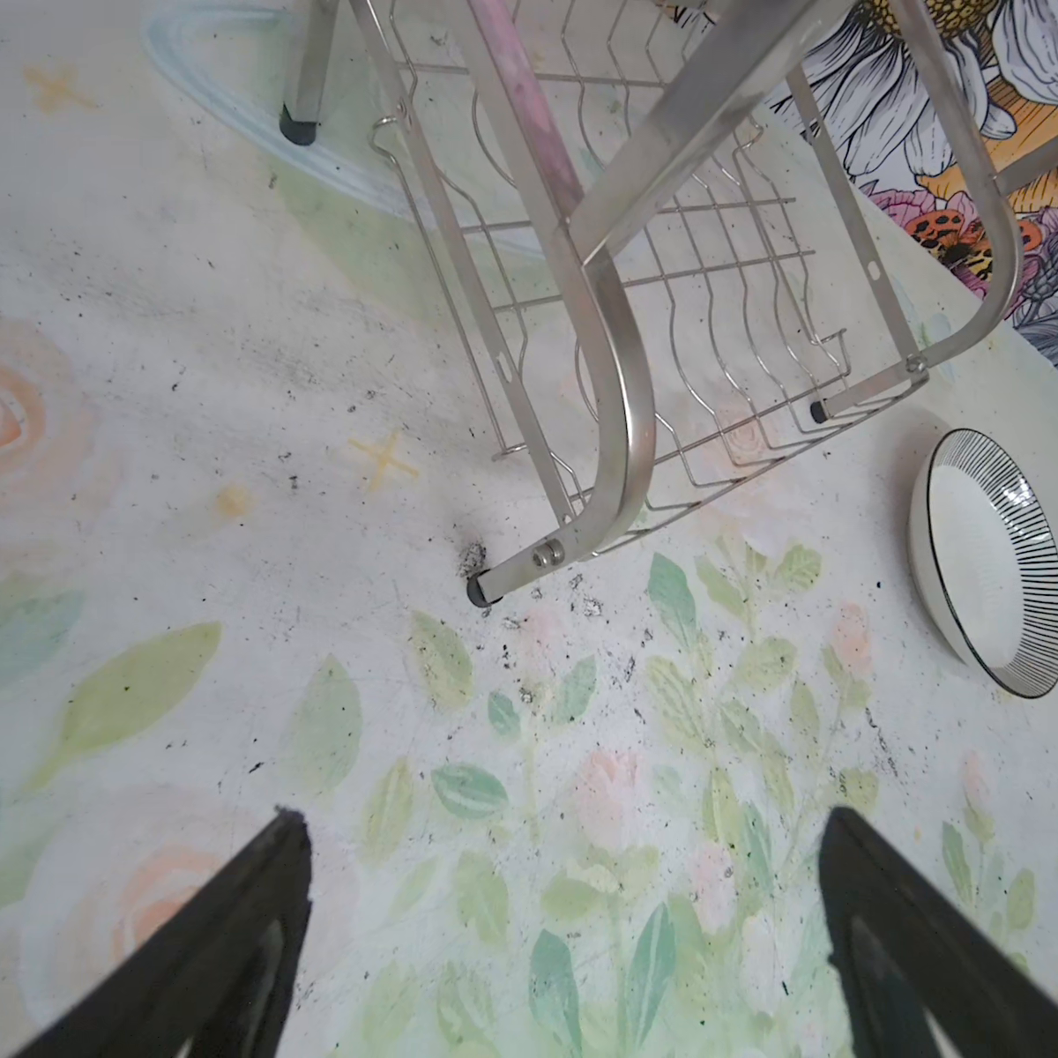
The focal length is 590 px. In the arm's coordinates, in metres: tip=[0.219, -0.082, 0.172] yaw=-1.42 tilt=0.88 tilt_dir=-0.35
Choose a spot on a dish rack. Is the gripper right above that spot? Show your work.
Dish rack: at (623, 385)
Where the gripper would land: (364, 757)
Offset right in the image ~ 0.028 m
Offset up in the image ~ 0.093 m
Image right, in the arm's axes = (cos(yaw), sin(yaw)) = (cos(-1.42), sin(-1.42)) = (0.150, -0.989)
Image up, in the arm's axes = (-sin(yaw), cos(yaw)) = (0.989, 0.150)
Move = offset right * image right + offset up * image up = 0.028 * (0.150, -0.989) + 0.093 * (0.989, 0.150) = (0.096, -0.014) m
Target = tip + move = (0.219, -0.082) + (0.096, -0.014) = (0.315, -0.096) m
Length of the move = sqrt(0.096**2 + (-0.014)**2) = 0.097 m
Lined up (within 0.02 m)? 0.097 >= 0.02, so no
